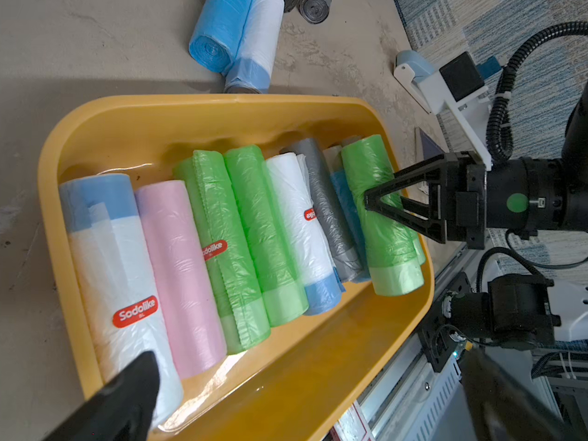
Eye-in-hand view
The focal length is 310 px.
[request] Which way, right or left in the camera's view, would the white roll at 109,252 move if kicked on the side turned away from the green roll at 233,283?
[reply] right
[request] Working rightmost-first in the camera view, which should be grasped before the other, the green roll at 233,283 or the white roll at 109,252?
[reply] the green roll
